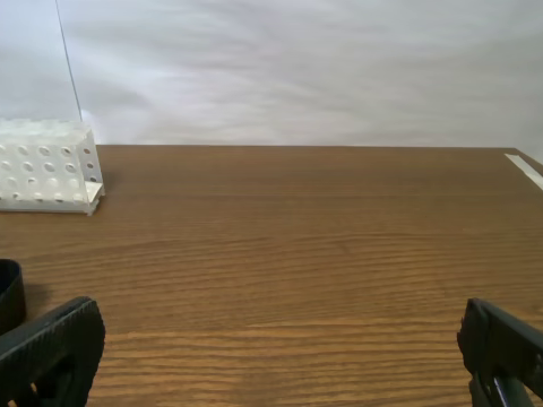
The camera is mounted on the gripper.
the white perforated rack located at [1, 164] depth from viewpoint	0.406 m
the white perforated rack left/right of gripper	Left
